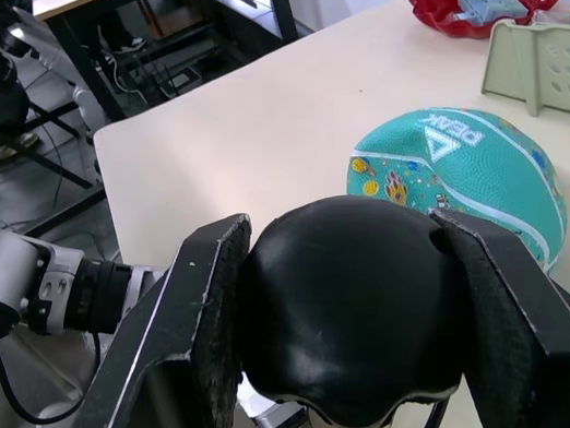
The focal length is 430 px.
1. Estimate how far from the lens pixel 510,272 is.
Pixel 510,272 appears at a camera distance of 6.6 centimeters.
2. Say how far pixel 510,272 is from pixel 217,197.
Going straight from pixel 510,272 to pixel 217,197 covers 51.9 centimeters.
3. Which is further into the scene, pixel 361,204 or pixel 455,16?
Given pixel 361,204 and pixel 455,16, the farther one from the lens is pixel 455,16.
4. How far is pixel 118,189 from me, looking through this camera?
The z-distance from the camera to pixel 118,189 is 64.2 centimeters.
5. the depth at pixel 217,197?
The scene depth at pixel 217,197 is 56.9 centimeters.
6. What distance separates pixel 304,284 from the camera?
The depth of pixel 304,284 is 7.5 centimeters.
7. Tell me the distance from the camera to pixel 451,137.
The camera's distance to pixel 451,137 comes out to 30.3 centimeters.
